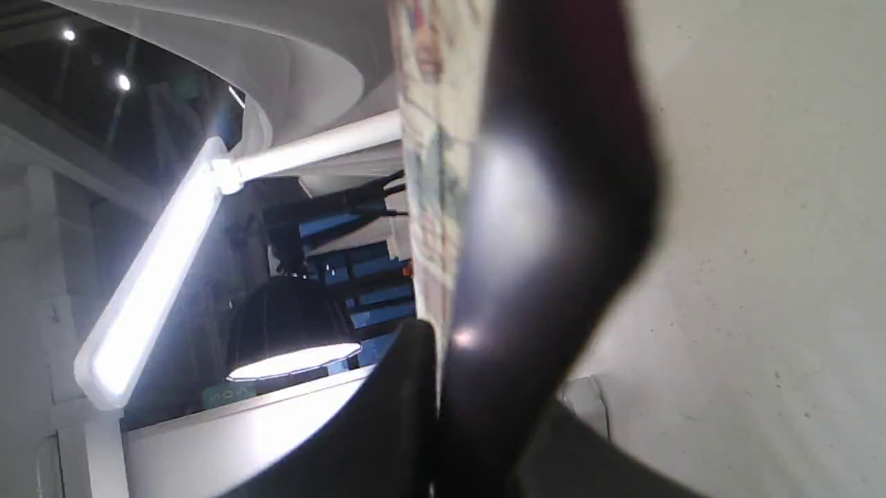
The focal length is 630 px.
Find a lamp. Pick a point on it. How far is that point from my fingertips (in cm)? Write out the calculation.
Where the fingertips would meet: at (451, 369), depth ~ 12.1 cm
Lamp: at (291, 337), depth ~ 361.7 cm
Ahead = object depth - fingertip depth = 361.7 - 12.1 = 349.6 cm
Right of the fingertips ~ -91.5 cm
Down from the fingertips ~ 67.0 cm
Straight-line distance = sqrt(ahead**2 + right**2 + down**2) = sqrt(349.6**2 + (-91.5)**2 + 67.0**2) = 367.5 cm
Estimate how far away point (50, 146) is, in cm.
416.7
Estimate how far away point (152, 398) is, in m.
4.607
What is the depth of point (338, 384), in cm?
393.5
